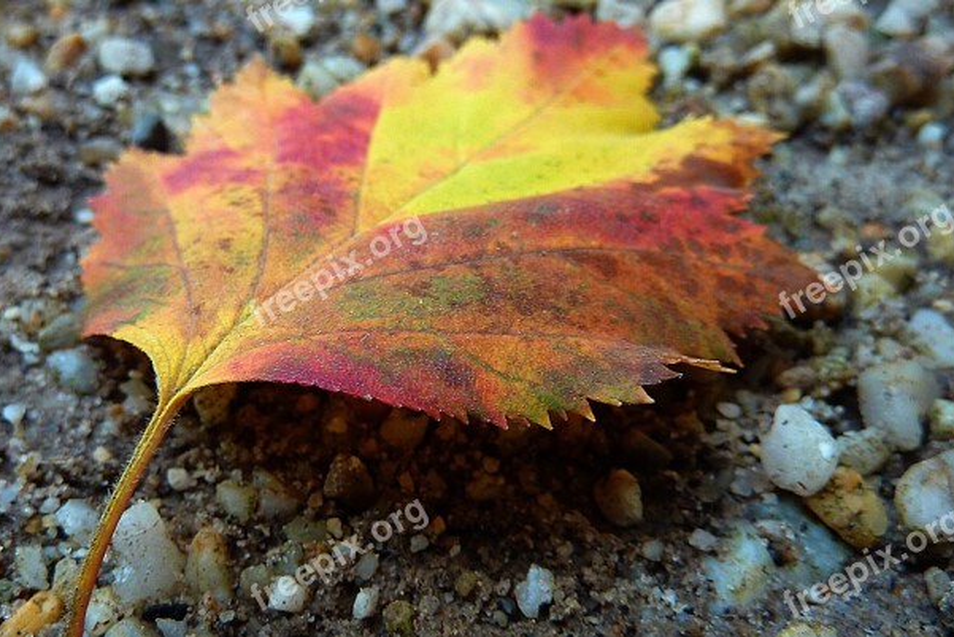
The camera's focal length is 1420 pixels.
Prompt: Can you tell how far the autumn leaf at pixel (440, 239) is from the camera, in cm?
Response: I'd estimate 10.3 centimetres.

